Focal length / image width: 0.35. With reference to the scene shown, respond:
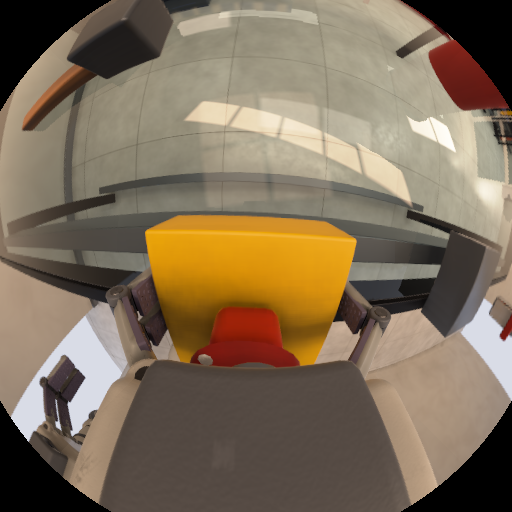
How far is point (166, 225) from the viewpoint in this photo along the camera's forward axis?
8.7 cm

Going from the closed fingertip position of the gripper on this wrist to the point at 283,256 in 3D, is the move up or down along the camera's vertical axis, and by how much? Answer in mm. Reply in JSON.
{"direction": "up", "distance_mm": 22}

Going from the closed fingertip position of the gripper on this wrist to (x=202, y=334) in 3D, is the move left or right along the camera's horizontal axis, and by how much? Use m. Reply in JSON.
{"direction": "left", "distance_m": 0.032}

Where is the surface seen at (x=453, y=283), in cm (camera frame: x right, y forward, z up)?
(23.5, 11.3, -3.3)

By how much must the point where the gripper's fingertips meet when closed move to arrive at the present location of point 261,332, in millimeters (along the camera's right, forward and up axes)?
(5, -59, -11)

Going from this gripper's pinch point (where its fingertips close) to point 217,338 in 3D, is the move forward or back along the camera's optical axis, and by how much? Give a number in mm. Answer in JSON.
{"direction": "back", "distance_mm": 63}

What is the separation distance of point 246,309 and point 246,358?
0.121 ft

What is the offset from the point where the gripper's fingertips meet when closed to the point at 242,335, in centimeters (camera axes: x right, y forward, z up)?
(-0.3, -6.1, -1.1)

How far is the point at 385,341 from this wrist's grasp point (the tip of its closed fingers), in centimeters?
210.4

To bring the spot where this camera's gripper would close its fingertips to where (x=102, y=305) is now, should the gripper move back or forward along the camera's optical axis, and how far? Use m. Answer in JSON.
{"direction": "forward", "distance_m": 1.069}

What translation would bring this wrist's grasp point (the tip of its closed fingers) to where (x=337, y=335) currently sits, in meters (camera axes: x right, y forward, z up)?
(0.698, 1.167, -0.656)

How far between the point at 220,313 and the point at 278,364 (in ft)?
0.138

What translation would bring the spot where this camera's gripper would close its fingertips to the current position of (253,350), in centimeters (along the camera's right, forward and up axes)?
(0.2, -7.7, -0.9)

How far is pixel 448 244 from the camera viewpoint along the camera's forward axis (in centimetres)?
12.4

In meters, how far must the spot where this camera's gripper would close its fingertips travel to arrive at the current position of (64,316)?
1.712

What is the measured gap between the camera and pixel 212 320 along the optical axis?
0.098 meters

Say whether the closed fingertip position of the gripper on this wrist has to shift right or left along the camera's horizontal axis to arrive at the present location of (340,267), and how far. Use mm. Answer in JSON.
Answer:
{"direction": "right", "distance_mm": 47}

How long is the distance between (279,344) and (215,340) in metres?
0.027

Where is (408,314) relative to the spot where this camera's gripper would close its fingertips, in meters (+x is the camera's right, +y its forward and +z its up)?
(1.569, 1.141, -0.578)

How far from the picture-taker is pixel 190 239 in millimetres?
79
